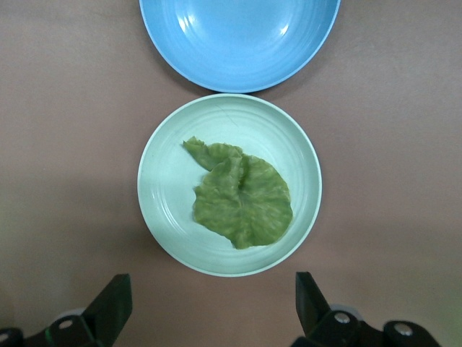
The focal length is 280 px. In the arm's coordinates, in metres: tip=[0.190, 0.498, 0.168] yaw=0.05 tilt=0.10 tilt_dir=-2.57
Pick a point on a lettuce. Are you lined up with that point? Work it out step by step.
Lettuce: at (242, 195)
Going straight down, the gripper lands at: (233, 206)
Offset right in the picture ≈ 0.011 m
Offset up in the picture ≈ 0.011 m
Picture right, in the arm's axes = (cos(yaw), sin(yaw)) = (cos(0.05), sin(0.05)) = (0.999, 0.050)
Picture up, in the arm's axes = (-sin(yaw), cos(yaw)) = (-0.050, 0.999)
Move = offset right × picture right + offset up × picture up = 0.011 × (0.999, 0.050) + 0.011 × (-0.050, 0.999) = (0.010, 0.012) m
Target = tip + move = (0.190, 0.498) + (0.010, 0.012) = (0.200, 0.510) m
Length of the move = √(0.010² + 0.012²) = 0.016 m
Lined up (within 0.02 m)? 0.016 < 0.02, so yes
